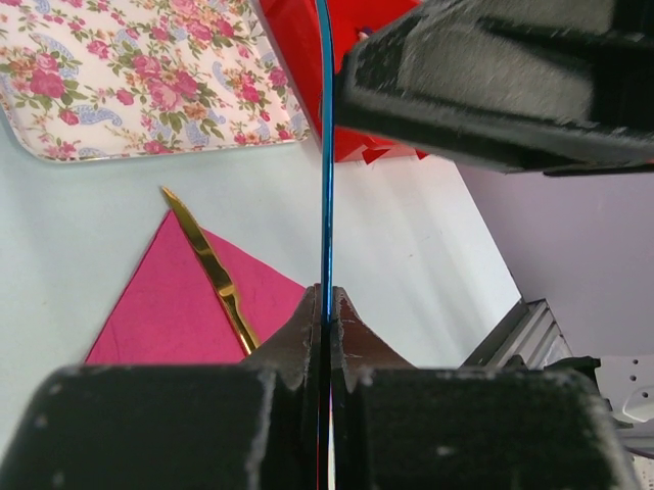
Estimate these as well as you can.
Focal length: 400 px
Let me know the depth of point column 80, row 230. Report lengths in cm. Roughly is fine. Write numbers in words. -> Twenty-nine centimetres.
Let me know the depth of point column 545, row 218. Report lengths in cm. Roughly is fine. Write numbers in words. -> Seventy-six centimetres.
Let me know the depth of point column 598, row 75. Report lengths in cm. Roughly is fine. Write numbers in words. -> Ten centimetres.
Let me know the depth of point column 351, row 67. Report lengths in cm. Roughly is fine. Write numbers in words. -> Nine centimetres.
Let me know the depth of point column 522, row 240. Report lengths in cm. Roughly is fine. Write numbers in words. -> Seventy-nine centimetres.
